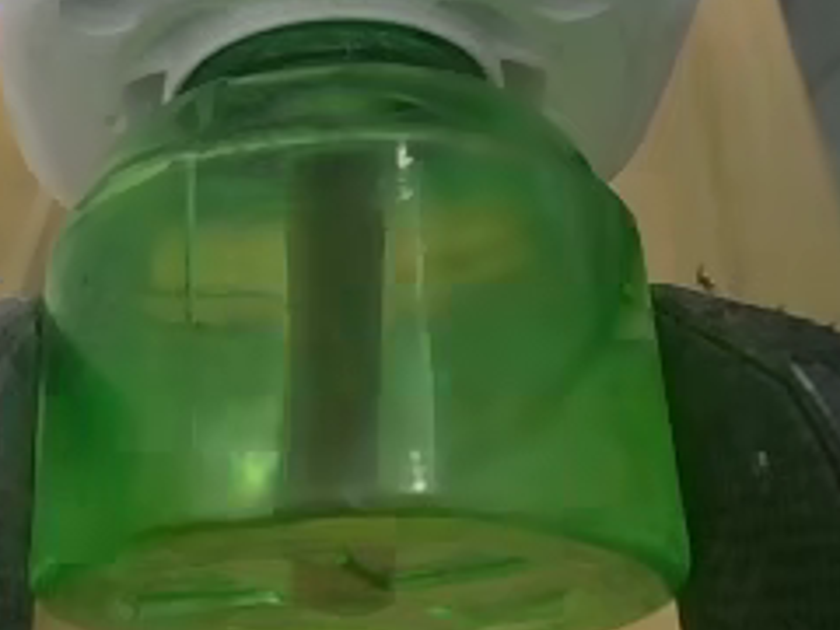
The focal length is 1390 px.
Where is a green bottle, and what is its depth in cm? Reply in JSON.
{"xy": [355, 421], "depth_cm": 8.1}
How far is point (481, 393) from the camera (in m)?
0.082
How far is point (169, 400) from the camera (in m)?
0.085
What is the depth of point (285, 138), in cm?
8.8
